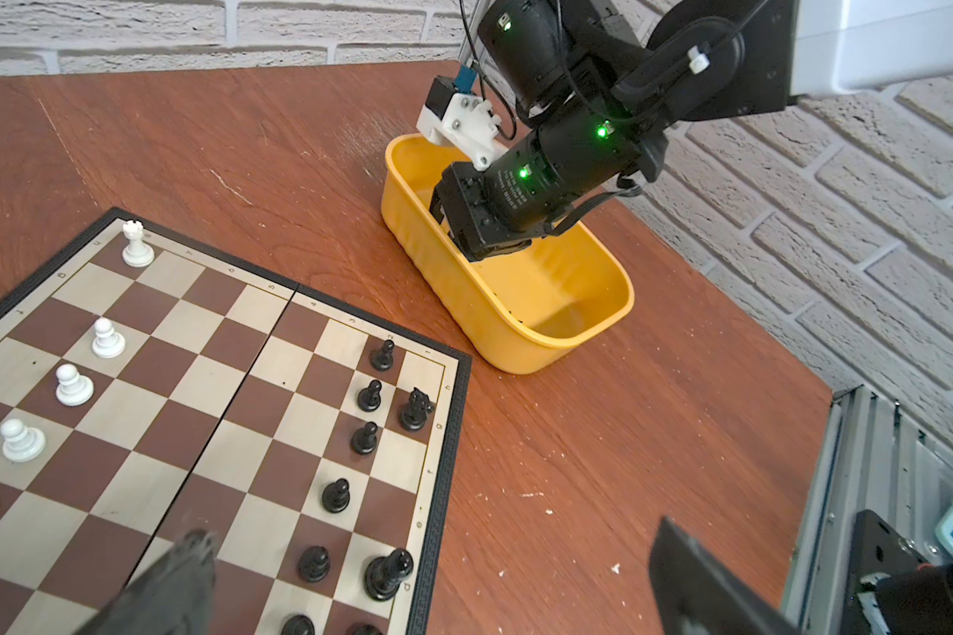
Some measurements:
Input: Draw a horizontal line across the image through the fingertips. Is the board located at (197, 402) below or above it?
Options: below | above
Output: above
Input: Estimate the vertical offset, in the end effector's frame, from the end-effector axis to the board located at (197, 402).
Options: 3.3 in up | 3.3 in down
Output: 3.3 in down
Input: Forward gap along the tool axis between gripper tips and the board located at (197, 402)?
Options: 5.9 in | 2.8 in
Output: 5.9 in
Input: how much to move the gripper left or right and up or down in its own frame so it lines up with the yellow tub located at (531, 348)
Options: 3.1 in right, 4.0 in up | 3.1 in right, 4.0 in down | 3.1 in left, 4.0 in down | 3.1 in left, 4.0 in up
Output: 3.1 in right, 4.0 in down
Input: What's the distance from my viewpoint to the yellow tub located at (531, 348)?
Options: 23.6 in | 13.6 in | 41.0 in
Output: 13.6 in
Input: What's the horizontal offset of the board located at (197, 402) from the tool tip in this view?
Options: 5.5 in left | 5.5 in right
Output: 5.5 in left
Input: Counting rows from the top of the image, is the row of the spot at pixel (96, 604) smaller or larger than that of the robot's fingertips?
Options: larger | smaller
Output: larger
